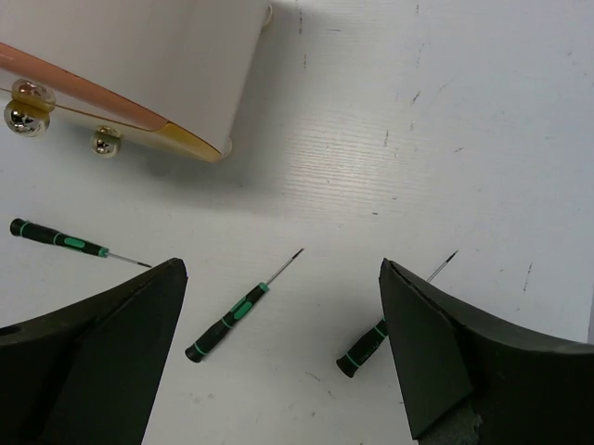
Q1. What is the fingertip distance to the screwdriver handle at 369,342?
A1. 20.4 cm

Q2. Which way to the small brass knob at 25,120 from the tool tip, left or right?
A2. left

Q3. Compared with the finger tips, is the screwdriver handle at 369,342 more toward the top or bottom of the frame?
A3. bottom

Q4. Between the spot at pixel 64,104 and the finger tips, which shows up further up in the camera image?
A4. the spot at pixel 64,104

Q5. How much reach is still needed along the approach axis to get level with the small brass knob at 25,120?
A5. 10.4 cm

